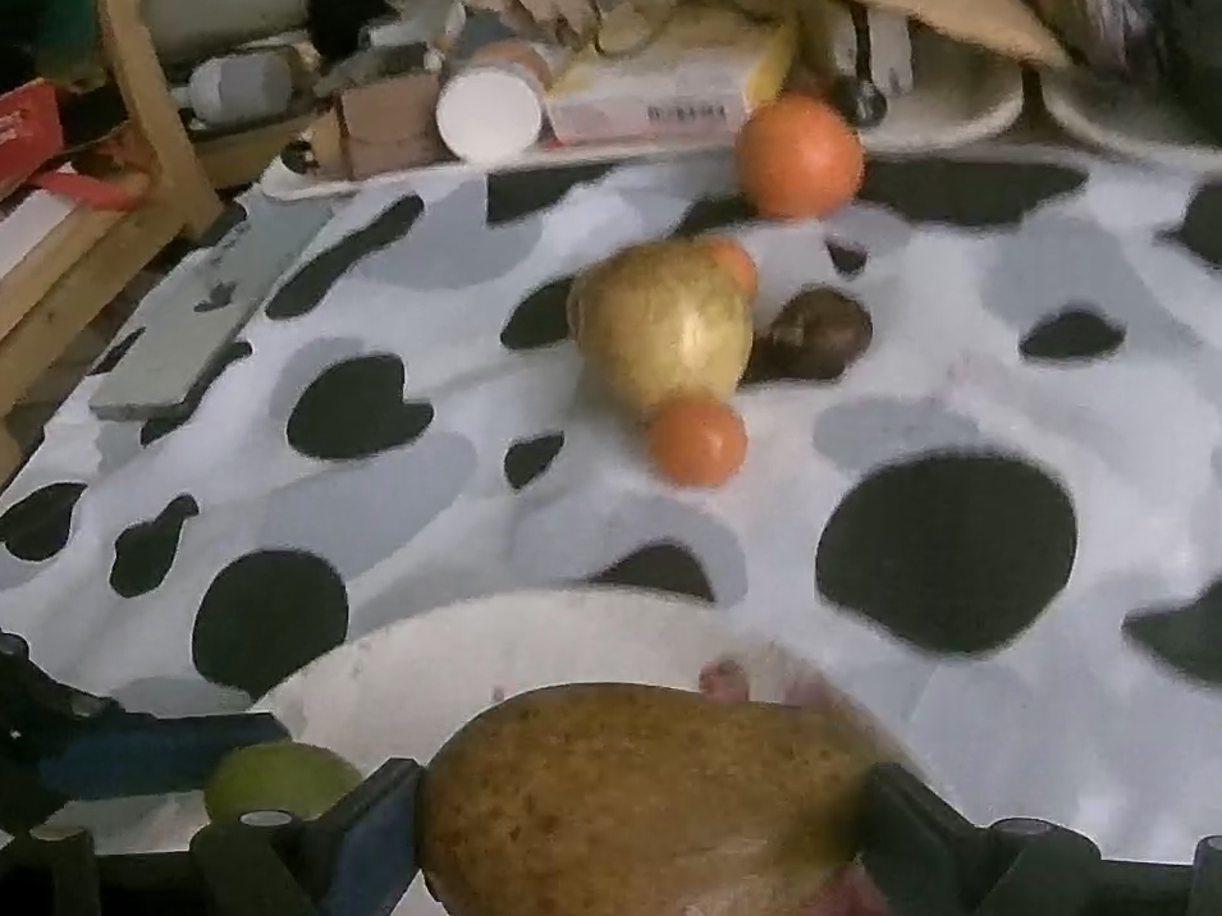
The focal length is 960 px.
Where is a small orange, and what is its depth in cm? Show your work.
Location: (696, 439)
Edges: (646, 442), (746, 442)
Size in the image = 746 − 646 = 100 px
Real size ≈ 3.0 cm
Depth = focal length × real size ÷ size in the image = 960 × 3.0 ÷ 100 = 28.8 cm
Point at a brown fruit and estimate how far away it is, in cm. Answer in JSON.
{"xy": [604, 832], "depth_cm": 11.9}
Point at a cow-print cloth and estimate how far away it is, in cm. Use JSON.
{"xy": [1172, 520], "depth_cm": 23.4}
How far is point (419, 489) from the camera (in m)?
0.314
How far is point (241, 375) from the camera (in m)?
0.381
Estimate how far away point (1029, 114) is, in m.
0.383
